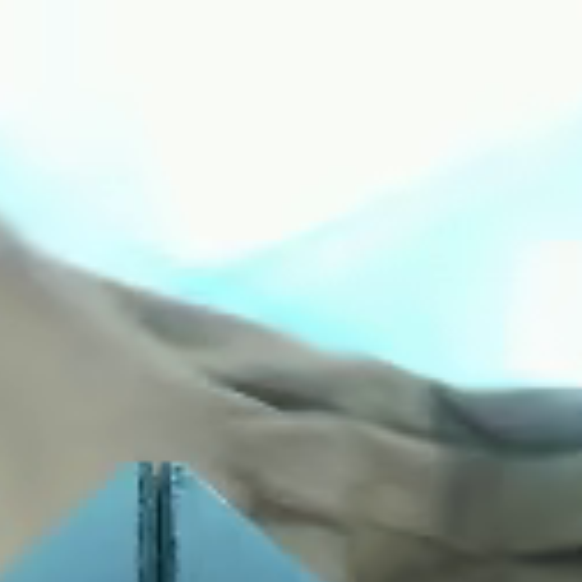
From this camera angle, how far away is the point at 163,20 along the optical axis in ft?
1.447

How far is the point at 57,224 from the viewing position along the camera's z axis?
0.404 meters

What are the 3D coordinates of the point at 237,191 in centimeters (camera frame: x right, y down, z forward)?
(-2.3, -4.2, 47.2)

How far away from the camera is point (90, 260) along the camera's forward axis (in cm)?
41.4

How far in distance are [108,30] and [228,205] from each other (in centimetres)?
9.0

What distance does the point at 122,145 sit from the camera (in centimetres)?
42.6

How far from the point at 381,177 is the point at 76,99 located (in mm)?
178

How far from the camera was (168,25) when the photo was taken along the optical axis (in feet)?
1.452

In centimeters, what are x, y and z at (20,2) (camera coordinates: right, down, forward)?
(-9.6, -10.3, 39.1)

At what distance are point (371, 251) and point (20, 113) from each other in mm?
202

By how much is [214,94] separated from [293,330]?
0.353 ft

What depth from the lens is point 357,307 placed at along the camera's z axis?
1.729ft

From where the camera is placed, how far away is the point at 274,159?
488 millimetres

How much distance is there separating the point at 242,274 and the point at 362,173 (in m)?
0.093

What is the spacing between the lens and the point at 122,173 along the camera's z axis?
0.426m

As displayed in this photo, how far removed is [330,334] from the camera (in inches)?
20.07

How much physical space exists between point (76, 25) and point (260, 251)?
127 millimetres

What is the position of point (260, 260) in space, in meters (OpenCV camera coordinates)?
(-0.013, -0.013, 0.480)
